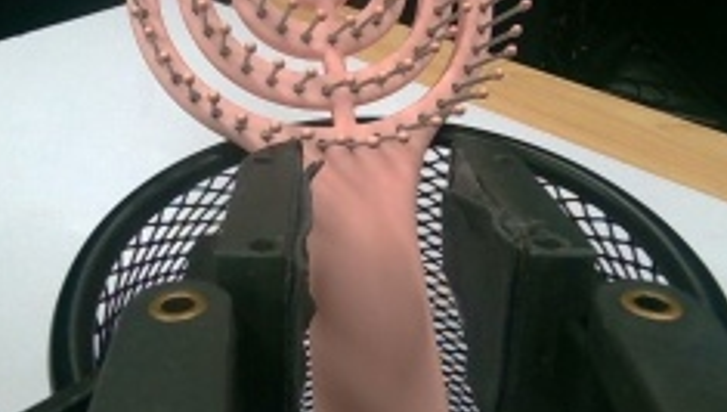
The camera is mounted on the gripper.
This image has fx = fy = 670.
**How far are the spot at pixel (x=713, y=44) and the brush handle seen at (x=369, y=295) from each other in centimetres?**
Around 168.1 centimeters

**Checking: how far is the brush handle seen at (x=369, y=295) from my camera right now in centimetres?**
Around 9.2 centimeters

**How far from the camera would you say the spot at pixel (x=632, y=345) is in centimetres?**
Around 6.7 centimeters

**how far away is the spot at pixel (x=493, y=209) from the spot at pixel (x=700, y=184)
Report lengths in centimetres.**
Around 28.0 centimeters

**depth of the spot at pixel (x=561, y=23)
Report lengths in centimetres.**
Around 159.6 centimeters

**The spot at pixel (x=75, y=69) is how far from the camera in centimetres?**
Around 37.0 centimeters

